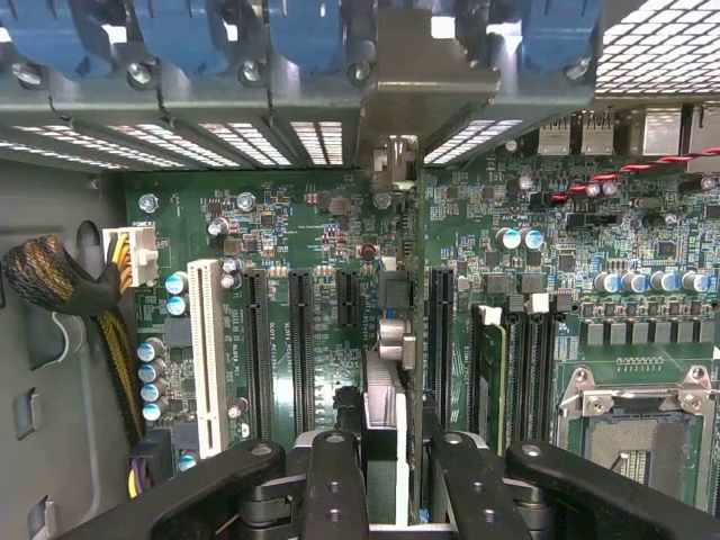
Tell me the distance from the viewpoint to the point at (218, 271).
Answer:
19.3 cm
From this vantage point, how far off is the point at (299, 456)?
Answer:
11.4 cm
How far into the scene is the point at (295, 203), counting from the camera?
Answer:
19.3 cm
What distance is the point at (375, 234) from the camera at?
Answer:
19.5 cm
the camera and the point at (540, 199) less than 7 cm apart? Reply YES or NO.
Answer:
NO
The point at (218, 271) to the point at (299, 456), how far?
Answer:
10.3 cm
